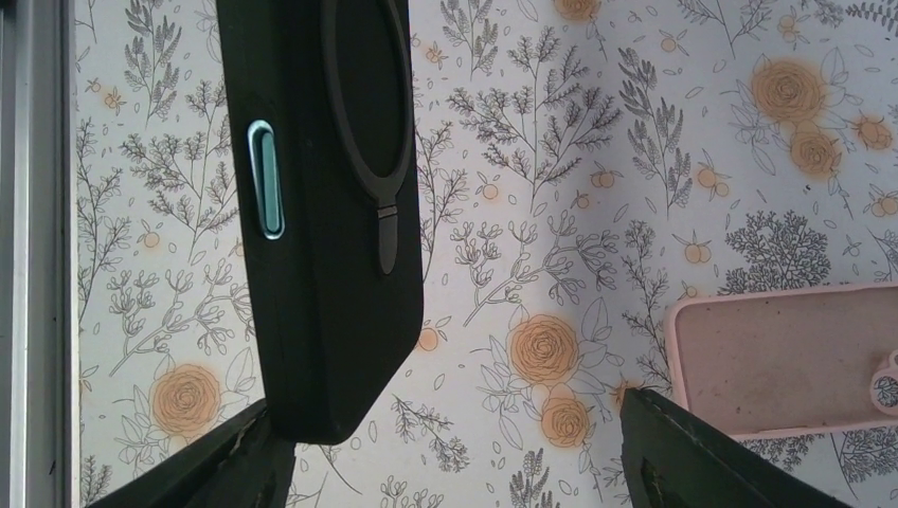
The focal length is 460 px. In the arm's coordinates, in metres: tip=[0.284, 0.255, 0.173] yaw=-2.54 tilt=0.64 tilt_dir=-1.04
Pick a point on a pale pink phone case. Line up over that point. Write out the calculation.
Pale pink phone case: at (784, 362)
Where the gripper would land: (449, 373)
Gap right in the image: about 0.185 m
Gap up in the image: about 0.005 m
Image right, in the arm's axes = (cos(yaw), sin(yaw)) = (cos(-2.54), sin(-2.54)) = (-0.824, -0.566)
Image up, in the arm's axes = (-sin(yaw), cos(yaw)) = (0.566, -0.824)
Move = gap right * image right + gap up * image up = 0.185 * (-0.824, -0.566) + 0.005 * (0.566, -0.824) = (-0.150, -0.109) m
New position = tip + move = (0.284, 0.255) + (-0.150, -0.109) = (0.134, 0.146) m
Distance to move = sqrt((-0.150)^2 + (-0.109)^2) = 0.185 m
Lined up to begin with (within 0.02 m)? 0.185 >= 0.02, so no
